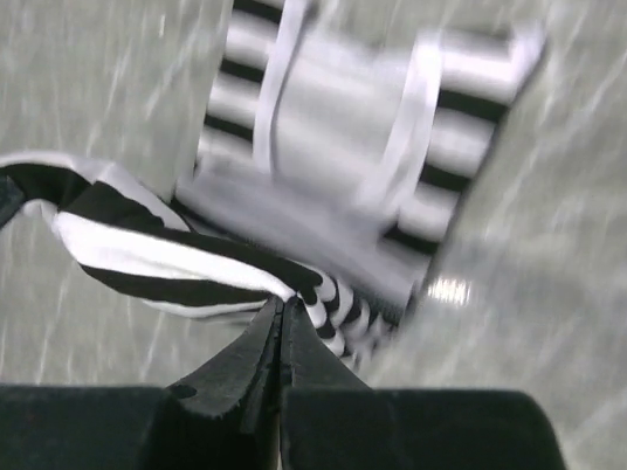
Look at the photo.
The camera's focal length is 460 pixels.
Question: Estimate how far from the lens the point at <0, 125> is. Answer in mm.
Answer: 480 mm

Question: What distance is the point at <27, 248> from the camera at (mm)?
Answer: 495 mm

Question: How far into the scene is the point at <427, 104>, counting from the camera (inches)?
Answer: 10.1 in

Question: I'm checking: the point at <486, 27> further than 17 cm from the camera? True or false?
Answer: true

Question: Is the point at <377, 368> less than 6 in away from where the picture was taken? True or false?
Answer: false

